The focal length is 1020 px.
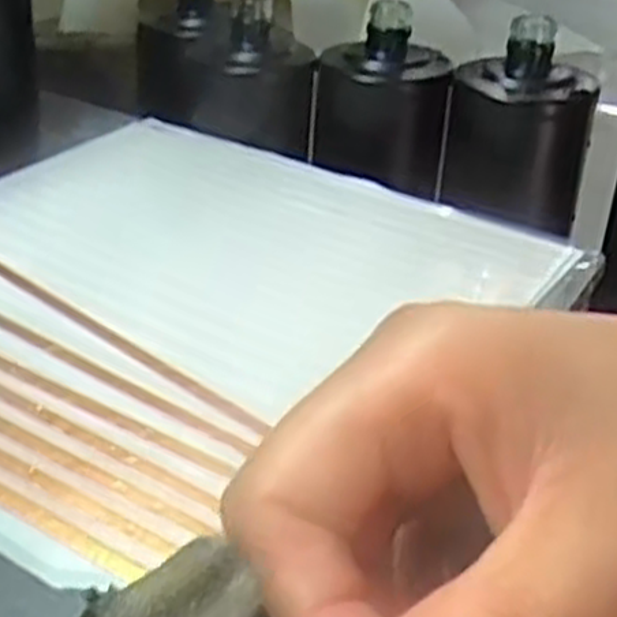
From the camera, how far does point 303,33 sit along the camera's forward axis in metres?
0.746

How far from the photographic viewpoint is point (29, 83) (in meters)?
0.614

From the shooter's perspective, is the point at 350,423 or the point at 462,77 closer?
the point at 350,423

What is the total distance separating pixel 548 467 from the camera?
0.566ft

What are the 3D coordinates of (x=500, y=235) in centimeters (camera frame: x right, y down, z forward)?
(9.6, -3.7, 52.5)

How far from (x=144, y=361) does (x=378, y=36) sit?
29.6 cm

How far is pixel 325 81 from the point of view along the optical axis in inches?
23.26

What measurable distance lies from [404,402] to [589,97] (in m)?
0.436

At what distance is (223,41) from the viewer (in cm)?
60.0

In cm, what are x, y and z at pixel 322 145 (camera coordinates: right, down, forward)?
(0.9, -9.9, 61.3)

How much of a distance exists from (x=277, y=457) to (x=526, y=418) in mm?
42

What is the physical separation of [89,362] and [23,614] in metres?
0.124

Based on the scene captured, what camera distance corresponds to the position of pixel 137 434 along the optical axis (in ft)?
1.177

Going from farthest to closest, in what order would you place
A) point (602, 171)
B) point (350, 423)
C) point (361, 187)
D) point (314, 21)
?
1. point (314, 21)
2. point (602, 171)
3. point (361, 187)
4. point (350, 423)

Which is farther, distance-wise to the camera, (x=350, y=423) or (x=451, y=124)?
(x=451, y=124)

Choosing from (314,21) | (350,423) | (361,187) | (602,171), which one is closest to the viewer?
(350,423)

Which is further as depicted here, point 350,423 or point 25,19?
point 25,19

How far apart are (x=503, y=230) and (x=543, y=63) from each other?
111mm

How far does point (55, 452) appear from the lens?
0.347 m

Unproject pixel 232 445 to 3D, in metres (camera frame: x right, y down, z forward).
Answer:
(-0.027, 0.048, 0.360)

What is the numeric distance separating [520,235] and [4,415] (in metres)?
0.280

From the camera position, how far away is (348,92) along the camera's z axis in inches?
23.36

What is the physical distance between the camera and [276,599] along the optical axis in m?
0.170
